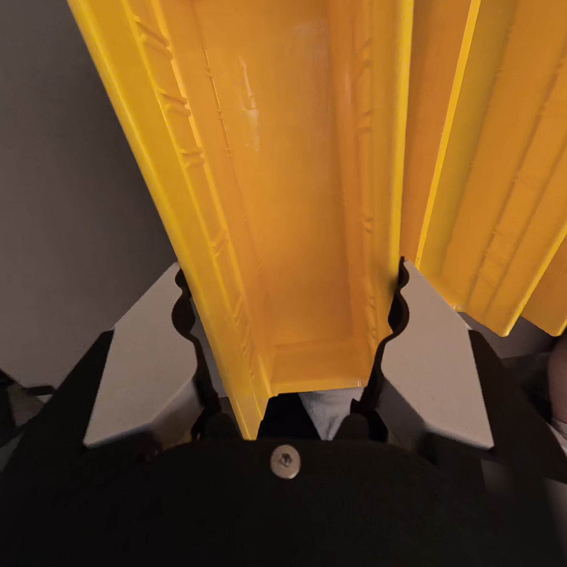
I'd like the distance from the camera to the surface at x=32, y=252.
About 0.283 metres.
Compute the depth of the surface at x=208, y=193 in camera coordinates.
About 0.143 metres.
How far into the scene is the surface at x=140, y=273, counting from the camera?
About 0.304 metres.
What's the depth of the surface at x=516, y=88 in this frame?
About 0.187 metres.
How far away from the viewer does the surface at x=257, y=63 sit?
About 0.154 metres.
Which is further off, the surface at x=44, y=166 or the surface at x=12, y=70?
The surface at x=44, y=166.
